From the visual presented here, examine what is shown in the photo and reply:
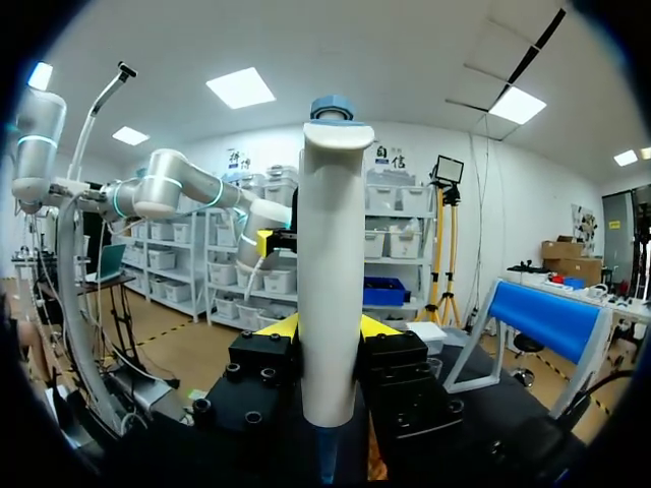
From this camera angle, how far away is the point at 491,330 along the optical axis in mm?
1933

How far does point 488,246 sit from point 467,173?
96.9cm

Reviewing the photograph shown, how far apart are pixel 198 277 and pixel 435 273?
2.635 meters

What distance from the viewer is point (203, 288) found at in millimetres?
2329

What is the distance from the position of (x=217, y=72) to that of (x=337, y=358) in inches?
95.87

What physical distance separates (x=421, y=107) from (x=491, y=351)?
2.811 meters

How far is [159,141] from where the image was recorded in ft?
8.564

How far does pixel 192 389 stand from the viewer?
3.220ft

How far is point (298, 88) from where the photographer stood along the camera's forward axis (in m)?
1.863

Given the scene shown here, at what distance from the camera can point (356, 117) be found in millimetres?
2391

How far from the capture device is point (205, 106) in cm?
198.3

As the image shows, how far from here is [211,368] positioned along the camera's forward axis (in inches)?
51.65

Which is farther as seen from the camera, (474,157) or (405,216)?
(474,157)

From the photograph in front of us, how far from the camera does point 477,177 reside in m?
2.218

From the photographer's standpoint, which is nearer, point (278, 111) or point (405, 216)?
point (405, 216)

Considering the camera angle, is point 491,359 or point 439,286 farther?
point 439,286

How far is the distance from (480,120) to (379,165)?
4.961ft

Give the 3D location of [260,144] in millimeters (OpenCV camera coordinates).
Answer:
(-947, -1270, 2647)

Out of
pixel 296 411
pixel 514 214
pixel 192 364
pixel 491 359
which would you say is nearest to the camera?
pixel 296 411

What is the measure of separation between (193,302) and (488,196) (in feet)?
12.865

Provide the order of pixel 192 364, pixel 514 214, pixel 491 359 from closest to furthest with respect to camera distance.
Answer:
1. pixel 491 359
2. pixel 192 364
3. pixel 514 214

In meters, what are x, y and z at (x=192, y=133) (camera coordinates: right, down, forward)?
(-2.183, -1.652, 2.611)

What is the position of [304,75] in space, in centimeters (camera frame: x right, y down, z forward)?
(-24.7, -157.8, 165.1)
